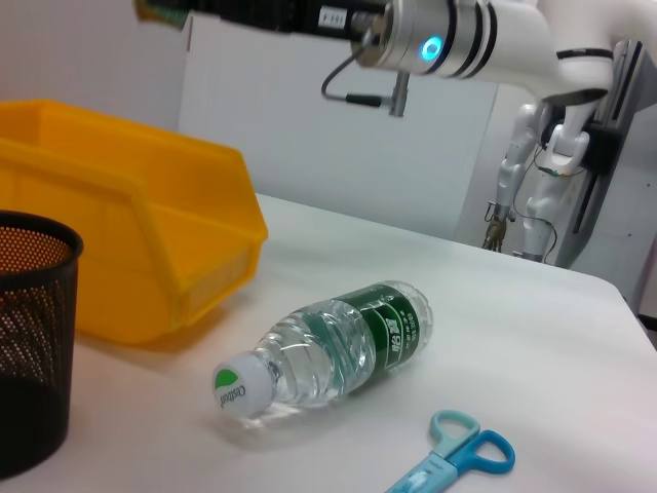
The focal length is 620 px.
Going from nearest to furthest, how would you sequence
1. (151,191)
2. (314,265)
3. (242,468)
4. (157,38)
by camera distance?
1. (242,468)
2. (151,191)
3. (314,265)
4. (157,38)

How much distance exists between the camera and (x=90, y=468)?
1.009ft

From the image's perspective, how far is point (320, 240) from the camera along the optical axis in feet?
2.290

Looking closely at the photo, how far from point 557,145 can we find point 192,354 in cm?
156.4

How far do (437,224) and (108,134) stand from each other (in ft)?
1.507

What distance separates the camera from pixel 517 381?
0.476 meters

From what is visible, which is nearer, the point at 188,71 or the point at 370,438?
the point at 370,438

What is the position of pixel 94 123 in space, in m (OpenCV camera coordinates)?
(-0.182, -0.101, 0.506)

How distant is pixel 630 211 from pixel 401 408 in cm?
174.9

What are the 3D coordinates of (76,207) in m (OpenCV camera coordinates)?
(-0.148, -0.025, 0.380)

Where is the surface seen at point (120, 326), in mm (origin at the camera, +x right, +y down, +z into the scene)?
(-129, 50, 404)

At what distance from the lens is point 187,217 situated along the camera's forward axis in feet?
1.646

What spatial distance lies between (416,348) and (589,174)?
1.657m

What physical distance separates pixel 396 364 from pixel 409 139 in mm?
439

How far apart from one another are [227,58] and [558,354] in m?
0.544

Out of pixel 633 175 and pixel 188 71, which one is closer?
pixel 188 71

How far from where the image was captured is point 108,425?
0.340 metres

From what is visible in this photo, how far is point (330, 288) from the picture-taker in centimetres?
57.6

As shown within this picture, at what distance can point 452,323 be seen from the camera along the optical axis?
55.5 cm

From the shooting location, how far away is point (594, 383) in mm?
498

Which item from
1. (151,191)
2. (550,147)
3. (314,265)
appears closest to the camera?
(151,191)

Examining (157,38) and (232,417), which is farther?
(157,38)

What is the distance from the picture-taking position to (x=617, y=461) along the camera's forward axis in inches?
15.76
